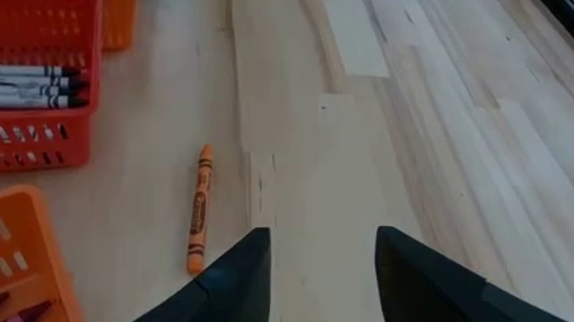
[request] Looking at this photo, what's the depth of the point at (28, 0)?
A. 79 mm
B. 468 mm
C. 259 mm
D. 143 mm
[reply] C.
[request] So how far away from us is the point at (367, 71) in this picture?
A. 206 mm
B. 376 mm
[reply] B.
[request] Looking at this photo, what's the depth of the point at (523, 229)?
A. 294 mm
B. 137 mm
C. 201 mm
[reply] A.
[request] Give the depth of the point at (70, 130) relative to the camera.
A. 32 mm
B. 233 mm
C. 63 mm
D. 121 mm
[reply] B.
